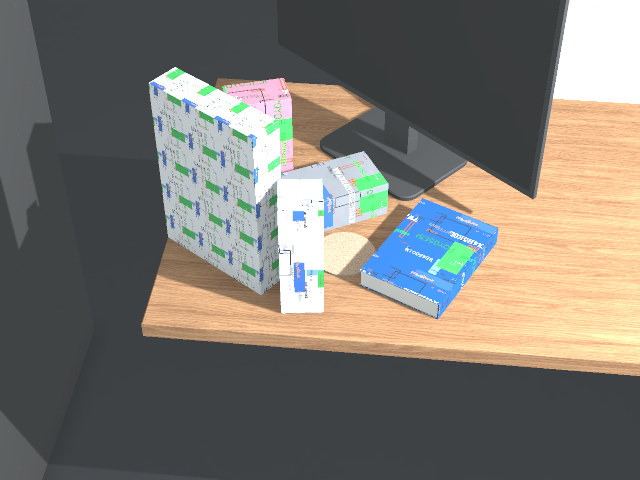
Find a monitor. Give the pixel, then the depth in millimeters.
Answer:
(435, 82), 1753 millimeters

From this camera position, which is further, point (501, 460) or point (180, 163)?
point (501, 460)

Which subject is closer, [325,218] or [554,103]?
[325,218]

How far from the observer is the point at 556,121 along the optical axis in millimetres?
1999

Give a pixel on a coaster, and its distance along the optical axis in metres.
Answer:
[346,253], 1.740 metres

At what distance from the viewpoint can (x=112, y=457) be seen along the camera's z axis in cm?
237.5

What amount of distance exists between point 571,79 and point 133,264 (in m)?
1.373

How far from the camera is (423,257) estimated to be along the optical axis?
1693mm

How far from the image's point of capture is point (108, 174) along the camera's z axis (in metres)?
3.076

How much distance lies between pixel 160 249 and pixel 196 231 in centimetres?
116.9

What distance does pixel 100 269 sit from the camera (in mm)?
2799

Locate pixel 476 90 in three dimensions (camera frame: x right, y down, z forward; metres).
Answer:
(0.237, -0.227, 1.692)

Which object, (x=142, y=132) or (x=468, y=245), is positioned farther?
(x=142, y=132)

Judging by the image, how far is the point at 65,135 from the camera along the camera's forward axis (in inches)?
126.26

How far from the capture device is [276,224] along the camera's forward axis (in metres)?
1.622

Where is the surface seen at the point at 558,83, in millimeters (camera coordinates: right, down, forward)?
(693, -455, 3243)

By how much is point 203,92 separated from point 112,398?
3.717 ft

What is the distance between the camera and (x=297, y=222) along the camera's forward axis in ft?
5.019

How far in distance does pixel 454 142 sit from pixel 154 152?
59.99 inches
